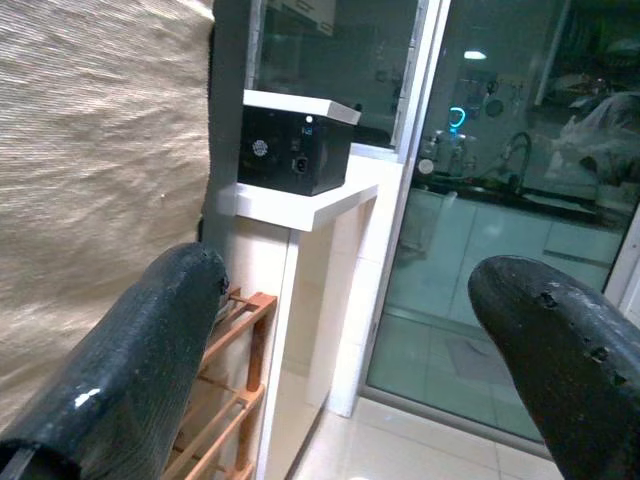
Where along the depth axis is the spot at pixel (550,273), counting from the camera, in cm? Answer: 7.9 centimeters.
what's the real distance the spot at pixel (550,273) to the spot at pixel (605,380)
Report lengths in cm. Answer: 2.3 centimeters.
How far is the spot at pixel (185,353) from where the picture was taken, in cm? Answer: 7.4 centimeters.
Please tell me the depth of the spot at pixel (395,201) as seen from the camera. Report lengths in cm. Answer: 100.6 centimeters.
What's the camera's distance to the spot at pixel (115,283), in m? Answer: 0.320 meters.
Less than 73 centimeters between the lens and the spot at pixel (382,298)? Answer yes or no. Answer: No.
